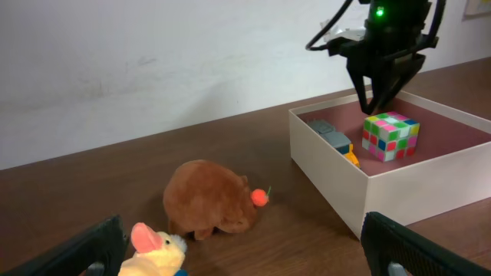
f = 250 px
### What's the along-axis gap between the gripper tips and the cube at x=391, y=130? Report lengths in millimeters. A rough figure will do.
Roughly 274 mm ahead of the tips.

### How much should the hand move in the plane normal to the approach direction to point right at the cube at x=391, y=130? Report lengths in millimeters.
You'd move 221 mm right and 83 mm down.

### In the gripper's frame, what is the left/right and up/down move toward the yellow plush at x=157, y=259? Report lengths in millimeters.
Shift 86 mm left and 140 mm down.

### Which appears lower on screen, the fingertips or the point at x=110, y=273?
The point at x=110, y=273 is lower in the picture.

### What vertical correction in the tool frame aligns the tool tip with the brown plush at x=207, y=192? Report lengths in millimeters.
It's 108 mm down.

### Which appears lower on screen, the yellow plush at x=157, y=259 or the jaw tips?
In the photo, the yellow plush at x=157, y=259 appears lower than the jaw tips.

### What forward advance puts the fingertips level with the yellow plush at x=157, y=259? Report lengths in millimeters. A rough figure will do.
The yellow plush at x=157, y=259 is 94 mm ahead.

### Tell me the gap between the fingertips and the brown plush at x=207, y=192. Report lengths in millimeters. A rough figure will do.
Distance is 195 mm.

